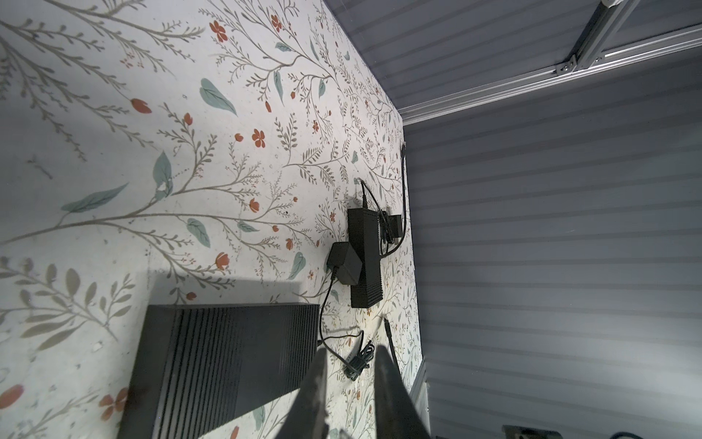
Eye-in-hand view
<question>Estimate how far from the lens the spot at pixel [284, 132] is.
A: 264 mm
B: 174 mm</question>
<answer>A</answer>
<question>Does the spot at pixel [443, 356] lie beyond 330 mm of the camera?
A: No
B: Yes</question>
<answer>B</answer>
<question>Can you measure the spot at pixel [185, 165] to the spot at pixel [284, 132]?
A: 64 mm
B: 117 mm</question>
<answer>B</answer>
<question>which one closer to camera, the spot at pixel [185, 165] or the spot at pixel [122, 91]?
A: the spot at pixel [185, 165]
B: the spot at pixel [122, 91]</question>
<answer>B</answer>
